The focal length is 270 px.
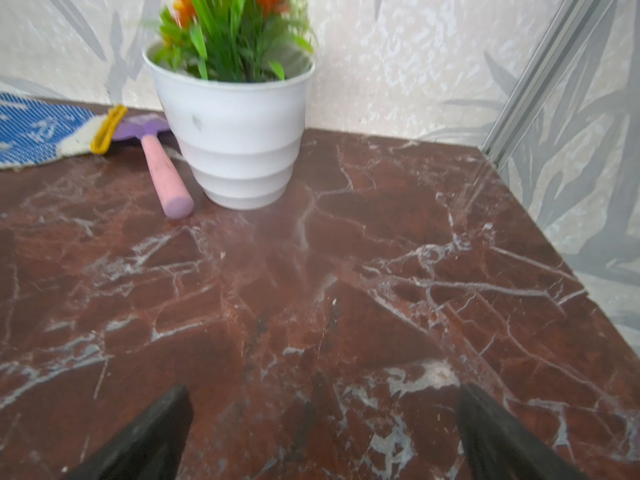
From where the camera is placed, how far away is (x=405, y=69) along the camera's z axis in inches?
15.39

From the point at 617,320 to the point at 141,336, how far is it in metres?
0.446

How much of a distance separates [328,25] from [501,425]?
426 millimetres

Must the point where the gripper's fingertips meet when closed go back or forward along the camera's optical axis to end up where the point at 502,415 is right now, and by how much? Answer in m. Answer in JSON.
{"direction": "back", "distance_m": 0.020}

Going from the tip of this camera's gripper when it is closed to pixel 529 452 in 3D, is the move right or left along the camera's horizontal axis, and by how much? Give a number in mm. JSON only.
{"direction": "right", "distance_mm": 48}

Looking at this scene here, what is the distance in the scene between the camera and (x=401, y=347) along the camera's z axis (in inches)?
7.79

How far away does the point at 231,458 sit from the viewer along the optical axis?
0.145 meters

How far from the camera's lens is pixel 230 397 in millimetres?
164

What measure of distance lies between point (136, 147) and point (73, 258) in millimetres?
159

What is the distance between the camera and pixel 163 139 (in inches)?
13.13

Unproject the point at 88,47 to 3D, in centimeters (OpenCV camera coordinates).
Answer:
(-32.4, -25.1, 38.1)

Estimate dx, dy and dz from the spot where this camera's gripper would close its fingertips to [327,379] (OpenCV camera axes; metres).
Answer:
(0.004, 0.034, 0.083)

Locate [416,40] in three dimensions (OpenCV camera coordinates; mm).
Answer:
(132, -256, 371)

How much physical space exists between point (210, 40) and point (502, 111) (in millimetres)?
442

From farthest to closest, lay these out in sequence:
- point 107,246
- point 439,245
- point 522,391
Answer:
point 439,245
point 107,246
point 522,391

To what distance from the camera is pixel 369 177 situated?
13.32 inches

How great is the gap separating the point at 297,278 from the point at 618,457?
0.237 meters

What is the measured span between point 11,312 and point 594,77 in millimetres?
605

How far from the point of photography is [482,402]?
8.0 cm

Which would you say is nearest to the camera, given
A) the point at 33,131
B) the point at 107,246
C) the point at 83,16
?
the point at 107,246

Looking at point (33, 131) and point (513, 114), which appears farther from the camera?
point (513, 114)

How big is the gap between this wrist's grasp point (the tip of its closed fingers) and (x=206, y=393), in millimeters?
105

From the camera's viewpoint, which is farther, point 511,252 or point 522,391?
point 511,252

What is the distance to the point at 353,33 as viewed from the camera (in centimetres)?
36.5

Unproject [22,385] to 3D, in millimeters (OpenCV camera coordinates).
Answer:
(-172, 78, 156)

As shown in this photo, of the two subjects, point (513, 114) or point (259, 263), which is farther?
point (513, 114)

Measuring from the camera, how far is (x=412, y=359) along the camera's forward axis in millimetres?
193
